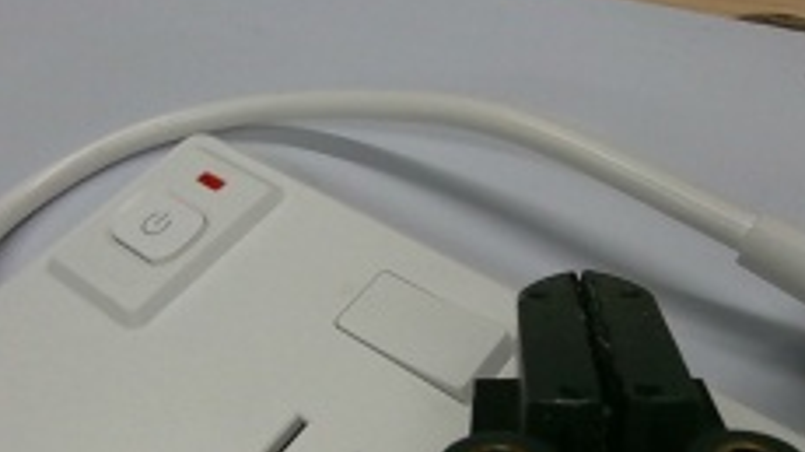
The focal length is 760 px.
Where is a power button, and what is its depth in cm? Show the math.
Pixel: (155, 226)
Opposite edges: (132, 250), (179, 203)
Apparent size = sqrt((179 - 132)**2 + (250 - 203)**2) = 66 px
Actual size ~ 1.2 cm
Distance from the camera = focal length * actual size / apparent size = 760 * 1.2 / 66 = 13.8 cm
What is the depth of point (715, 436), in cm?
7.3
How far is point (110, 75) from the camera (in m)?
0.22
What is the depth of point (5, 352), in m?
0.13
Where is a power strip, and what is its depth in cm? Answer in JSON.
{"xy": [183, 415], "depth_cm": 12.1}
